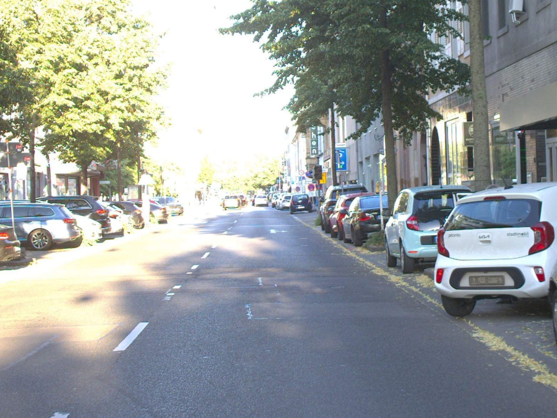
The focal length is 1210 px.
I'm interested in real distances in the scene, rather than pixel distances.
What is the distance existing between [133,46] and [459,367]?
3981 centimetres

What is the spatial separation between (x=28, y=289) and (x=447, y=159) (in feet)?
89.2

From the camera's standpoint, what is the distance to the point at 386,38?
1109 inches

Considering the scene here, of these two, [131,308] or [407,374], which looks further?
[131,308]

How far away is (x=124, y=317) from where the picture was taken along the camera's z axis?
1534cm

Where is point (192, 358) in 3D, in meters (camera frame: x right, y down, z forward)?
(-0.80, 1.38, 11.18)

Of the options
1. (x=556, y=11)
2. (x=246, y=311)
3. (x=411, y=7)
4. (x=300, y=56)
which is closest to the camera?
(x=246, y=311)

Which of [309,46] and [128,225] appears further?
[128,225]

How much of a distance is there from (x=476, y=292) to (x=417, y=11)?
16.9 m

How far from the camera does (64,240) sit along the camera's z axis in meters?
37.3

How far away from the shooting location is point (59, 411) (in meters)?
8.47

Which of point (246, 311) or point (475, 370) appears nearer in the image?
point (475, 370)

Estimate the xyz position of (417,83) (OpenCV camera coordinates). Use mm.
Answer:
(3714, -3342, 32354)

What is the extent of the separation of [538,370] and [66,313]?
299 inches

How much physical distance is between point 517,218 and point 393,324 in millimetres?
2177

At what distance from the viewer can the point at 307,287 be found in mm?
19275

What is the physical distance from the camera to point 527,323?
535 inches

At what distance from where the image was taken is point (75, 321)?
49.2 ft

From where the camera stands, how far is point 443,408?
8556 mm

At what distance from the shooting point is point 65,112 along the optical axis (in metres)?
48.5

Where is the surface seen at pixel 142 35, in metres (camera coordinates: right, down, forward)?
(-5.57, -7.05, 49.20)

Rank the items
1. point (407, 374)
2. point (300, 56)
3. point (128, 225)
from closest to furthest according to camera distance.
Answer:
point (407, 374) → point (300, 56) → point (128, 225)

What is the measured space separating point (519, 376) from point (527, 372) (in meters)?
0.26
